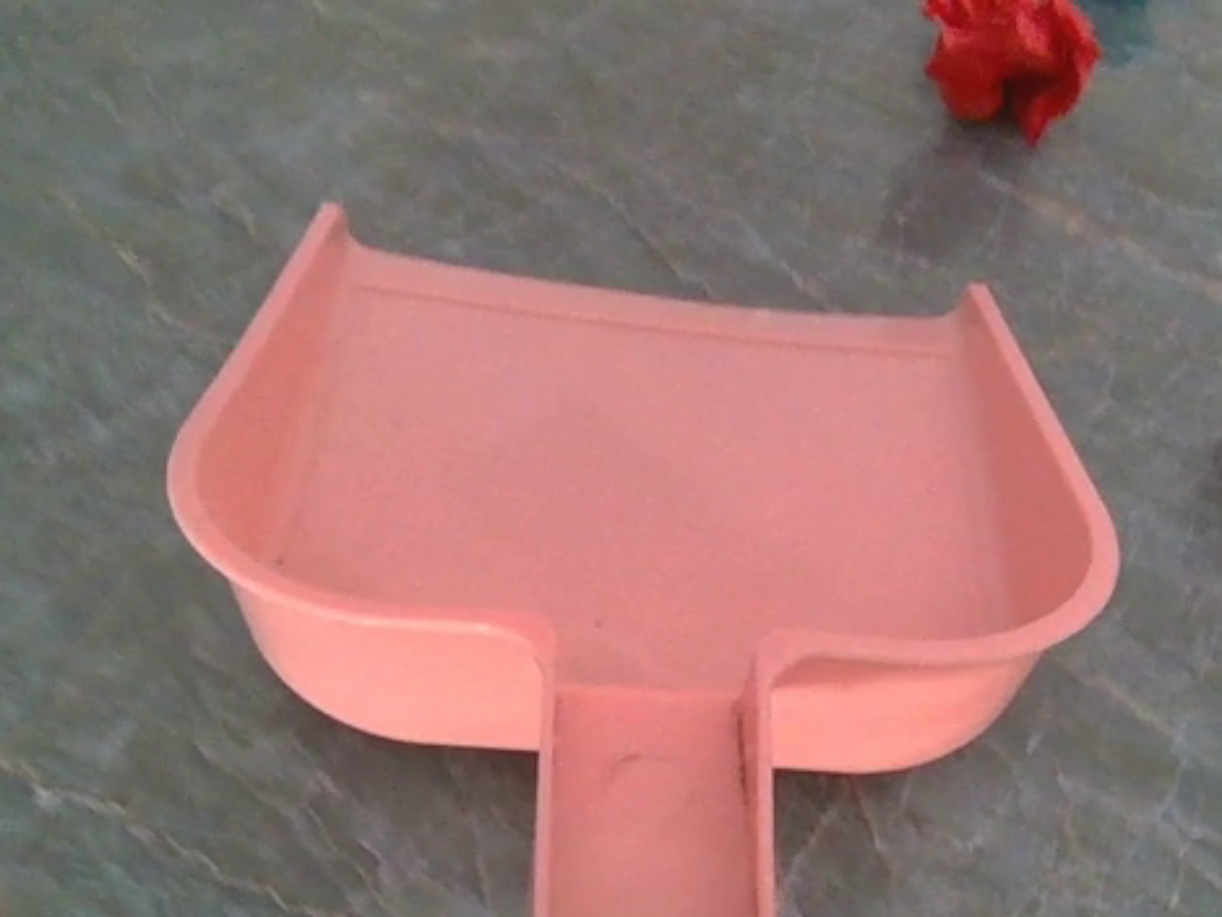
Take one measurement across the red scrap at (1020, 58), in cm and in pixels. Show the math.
Real size ≈ 4.2 cm
Edges: (940, 29), (1087, 83)
Size in pixels = √((1087 - 940)² + (83 - 29)²) = 157 px
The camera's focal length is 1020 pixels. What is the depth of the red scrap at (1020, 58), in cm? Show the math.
Distance from the camera = focal length × real size / size in pixels = 1020 × 4.2 / 157 = 27.3 cm
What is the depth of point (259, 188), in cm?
24.3
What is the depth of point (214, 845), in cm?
14.8
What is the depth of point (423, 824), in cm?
15.3
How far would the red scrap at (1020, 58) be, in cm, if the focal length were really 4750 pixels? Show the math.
Distance from the camera = focal length × real size / size in pixels = 4750 × 4.2 / 157 = 127.1 cm
